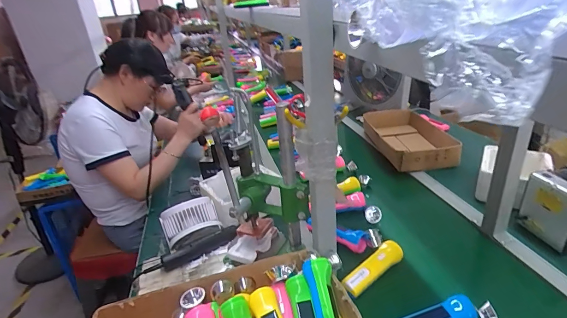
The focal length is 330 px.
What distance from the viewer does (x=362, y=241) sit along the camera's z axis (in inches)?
31.05

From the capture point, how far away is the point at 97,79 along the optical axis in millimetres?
1129

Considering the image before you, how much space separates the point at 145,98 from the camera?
118.6 centimetres

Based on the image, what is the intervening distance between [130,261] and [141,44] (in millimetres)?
778

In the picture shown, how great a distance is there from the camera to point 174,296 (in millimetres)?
624

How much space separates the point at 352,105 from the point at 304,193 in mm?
1120

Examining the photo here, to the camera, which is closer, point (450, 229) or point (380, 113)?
point (450, 229)

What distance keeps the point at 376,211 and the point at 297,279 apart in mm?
356

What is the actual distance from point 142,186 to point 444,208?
3.092 ft

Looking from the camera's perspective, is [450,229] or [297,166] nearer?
[297,166]

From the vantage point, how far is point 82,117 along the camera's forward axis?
1016 mm

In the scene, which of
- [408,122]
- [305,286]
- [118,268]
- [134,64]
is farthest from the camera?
[408,122]

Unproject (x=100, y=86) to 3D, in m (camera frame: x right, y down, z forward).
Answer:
(-0.610, -0.242, 1.137)

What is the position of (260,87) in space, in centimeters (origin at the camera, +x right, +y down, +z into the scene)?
(-15.1, -48.2, 225.1)

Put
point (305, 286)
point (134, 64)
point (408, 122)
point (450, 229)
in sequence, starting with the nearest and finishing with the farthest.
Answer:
point (305, 286), point (450, 229), point (134, 64), point (408, 122)

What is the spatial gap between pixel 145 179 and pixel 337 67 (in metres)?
1.258

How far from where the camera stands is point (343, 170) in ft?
3.739

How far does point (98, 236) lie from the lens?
129.9 centimetres

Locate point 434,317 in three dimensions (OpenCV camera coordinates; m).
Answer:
(0.268, 0.281, 0.579)

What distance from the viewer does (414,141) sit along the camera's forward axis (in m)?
1.330

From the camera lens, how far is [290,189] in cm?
67.0

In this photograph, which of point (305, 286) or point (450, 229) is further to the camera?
point (450, 229)

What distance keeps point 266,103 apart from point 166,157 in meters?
0.938
